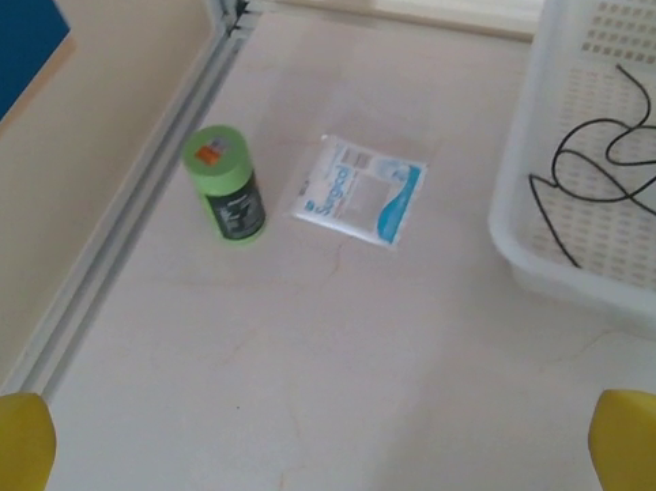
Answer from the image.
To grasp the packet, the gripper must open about 98 millimeters.
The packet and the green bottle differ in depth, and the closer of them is the green bottle.
